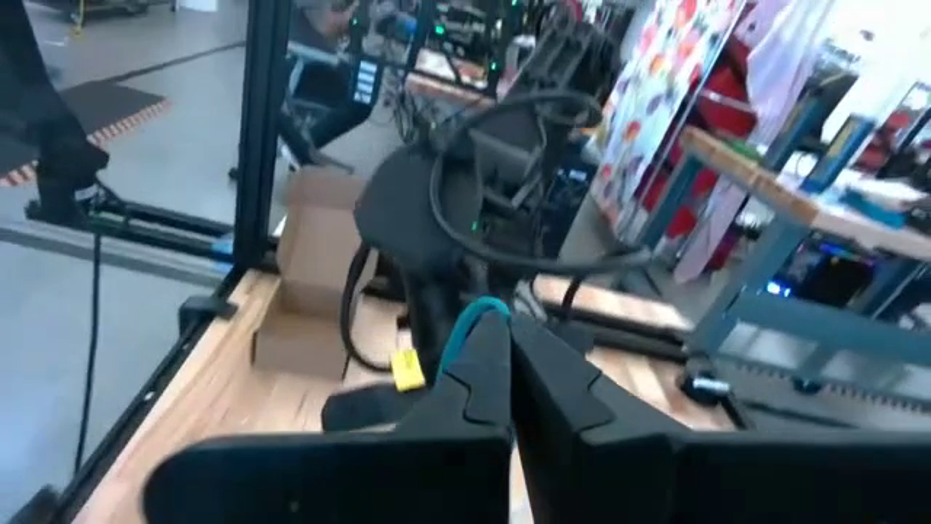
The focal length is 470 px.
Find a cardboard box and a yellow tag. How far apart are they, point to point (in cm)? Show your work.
Cardboard box: at (298, 342), depth: about 50.9 cm
Yellow tag: at (405, 363), depth: about 24.4 cm
Difference in the image plane: about 15.3 cm
Depth difference = 50.9 - 24.4 = 26.5 cm
Straight-line distance = sqrt(difference in the image plane^2 + depth difference^2) = sqrt(15.3^2 + 26.5^2) = 30.6 cm
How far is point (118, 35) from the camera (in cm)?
347.5
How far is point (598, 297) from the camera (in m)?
0.878
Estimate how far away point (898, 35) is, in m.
2.312
